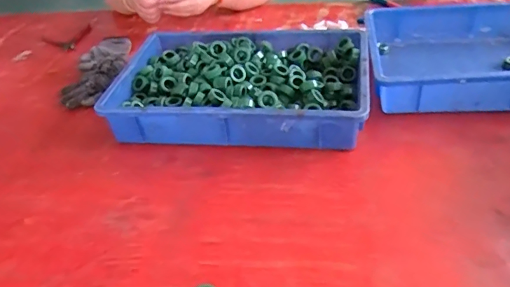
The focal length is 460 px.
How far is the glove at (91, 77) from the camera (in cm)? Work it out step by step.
Edges: (125, 37), (68, 108)
Actual size ≈ 19.4 cm
Size in pixels = √((125 − 68)² + (108 − 37)²) = 91 px
Depth = focal length × actual size / size in pixels = 460 × 19.4 / 91 = 98.1 cm
